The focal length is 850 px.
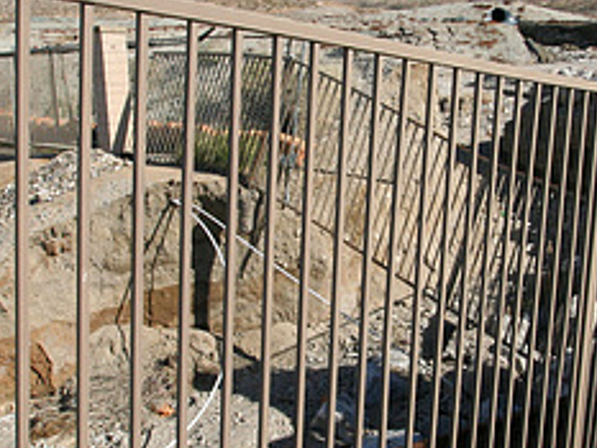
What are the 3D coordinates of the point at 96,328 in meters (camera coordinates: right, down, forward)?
(-1.98, 1.05, 8.71)

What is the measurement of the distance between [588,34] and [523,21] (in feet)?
10.3

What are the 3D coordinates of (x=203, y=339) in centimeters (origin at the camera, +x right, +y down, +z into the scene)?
(-92, 115, 862)

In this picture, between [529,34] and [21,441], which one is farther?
[529,34]

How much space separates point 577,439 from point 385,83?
827 centimetres

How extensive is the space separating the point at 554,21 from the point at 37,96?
21.0 m

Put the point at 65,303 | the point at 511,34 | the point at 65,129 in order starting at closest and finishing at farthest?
the point at 65,303 → the point at 65,129 → the point at 511,34

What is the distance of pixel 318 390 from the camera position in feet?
26.0

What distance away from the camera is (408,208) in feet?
30.3

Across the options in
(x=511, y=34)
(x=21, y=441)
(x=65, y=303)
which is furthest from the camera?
(x=511, y=34)

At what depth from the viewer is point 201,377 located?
8571 mm

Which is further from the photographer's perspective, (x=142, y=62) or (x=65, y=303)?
(x=65, y=303)

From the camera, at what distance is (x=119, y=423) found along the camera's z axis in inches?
299

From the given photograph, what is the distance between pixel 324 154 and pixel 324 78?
120 cm

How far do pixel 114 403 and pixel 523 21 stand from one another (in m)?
25.2

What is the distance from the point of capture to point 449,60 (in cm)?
235

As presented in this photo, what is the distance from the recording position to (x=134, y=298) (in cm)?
158

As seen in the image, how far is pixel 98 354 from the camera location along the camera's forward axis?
825cm

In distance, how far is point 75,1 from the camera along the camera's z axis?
1540 mm

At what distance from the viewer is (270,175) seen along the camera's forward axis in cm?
187

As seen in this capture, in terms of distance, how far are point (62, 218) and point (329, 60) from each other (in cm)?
755

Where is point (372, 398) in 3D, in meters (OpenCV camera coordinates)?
(0.65, 1.48, 7.24)
